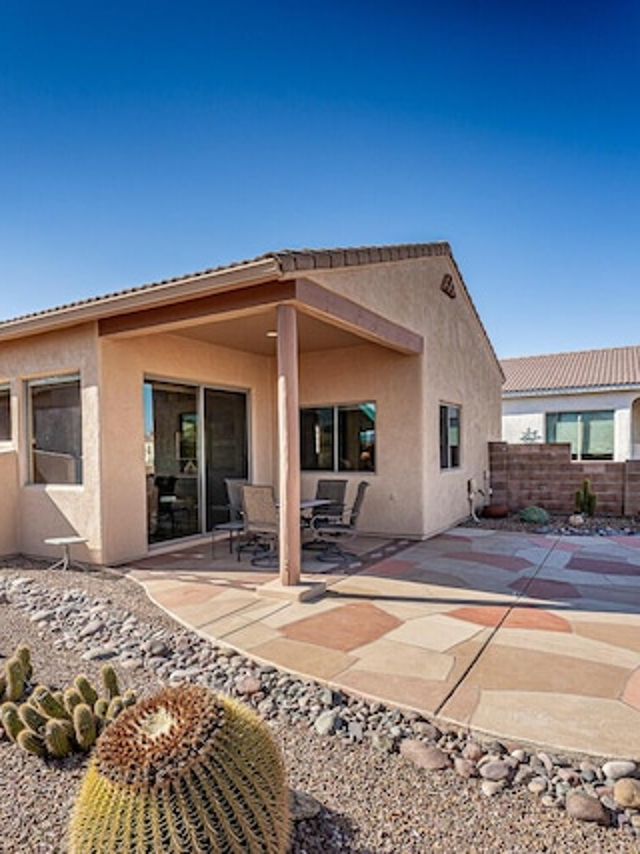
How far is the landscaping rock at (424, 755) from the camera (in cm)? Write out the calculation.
Edges: (398, 747), (450, 765)
Real size ≈ 31.8 cm
Size in the image = √((450 − 398)² + (765 − 747)²) = 55 px
Focal length ≈ 500 px
Depth = focal length × real size ÷ size in the image = 500 × 31.8 ÷ 55 = 289.1 cm
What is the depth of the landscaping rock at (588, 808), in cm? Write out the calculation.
Edges: (564, 802), (612, 818)
Real size ≈ 24.5 cm
Size in the image = √((612 − 564)² + (818 − 802)²) = 51 px
Depth = focal length × real size ÷ size in the image = 500 × 24.5 ÷ 51 = 240.2 cm
